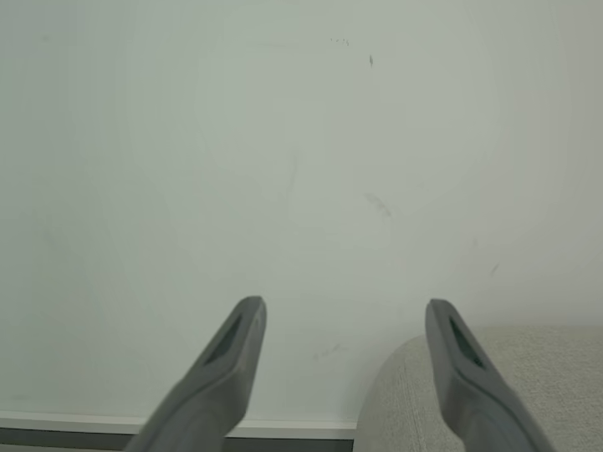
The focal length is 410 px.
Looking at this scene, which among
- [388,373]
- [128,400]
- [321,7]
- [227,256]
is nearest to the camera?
[388,373]

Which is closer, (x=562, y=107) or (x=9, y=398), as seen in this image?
(x=562, y=107)

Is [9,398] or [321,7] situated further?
[9,398]

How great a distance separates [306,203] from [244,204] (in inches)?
3.03

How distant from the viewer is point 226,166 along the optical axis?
0.519 metres

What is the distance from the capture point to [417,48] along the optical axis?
45.8cm

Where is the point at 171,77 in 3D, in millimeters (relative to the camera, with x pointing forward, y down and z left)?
(496, -162, 142)

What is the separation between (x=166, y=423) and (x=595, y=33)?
0.552 meters

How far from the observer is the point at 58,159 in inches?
21.16

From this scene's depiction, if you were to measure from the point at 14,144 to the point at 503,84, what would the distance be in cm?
57.4

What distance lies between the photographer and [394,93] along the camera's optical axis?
1.554 feet

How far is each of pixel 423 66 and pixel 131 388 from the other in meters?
0.612

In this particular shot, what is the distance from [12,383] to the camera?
653mm

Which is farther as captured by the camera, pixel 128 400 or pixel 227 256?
pixel 128 400

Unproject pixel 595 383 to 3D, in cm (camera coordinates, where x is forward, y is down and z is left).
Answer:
(28.2, 12.3, -23.2)

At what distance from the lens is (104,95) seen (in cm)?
51.0

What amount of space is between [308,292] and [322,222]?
101 mm

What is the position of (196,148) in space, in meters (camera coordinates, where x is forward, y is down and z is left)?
(0.516, -0.089, 0.122)

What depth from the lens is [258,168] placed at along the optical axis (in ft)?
1.691

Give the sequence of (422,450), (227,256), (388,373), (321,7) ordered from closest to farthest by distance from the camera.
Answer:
(422,450)
(388,373)
(321,7)
(227,256)

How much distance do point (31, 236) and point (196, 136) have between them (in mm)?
264

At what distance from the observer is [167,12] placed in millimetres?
478

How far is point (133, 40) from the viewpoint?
0.489 metres
